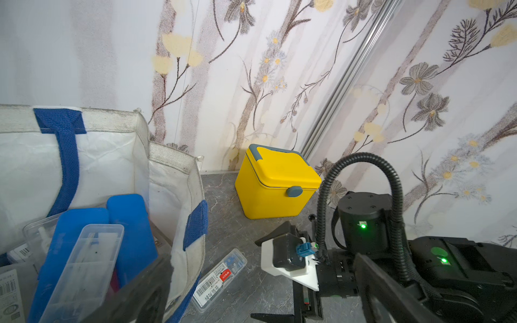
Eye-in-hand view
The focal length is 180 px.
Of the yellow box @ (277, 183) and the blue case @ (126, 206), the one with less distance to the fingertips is the blue case.
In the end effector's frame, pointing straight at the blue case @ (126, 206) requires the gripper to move down.
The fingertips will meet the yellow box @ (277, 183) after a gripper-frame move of 36 mm to the right, 162 mm down and 312 mm forward.
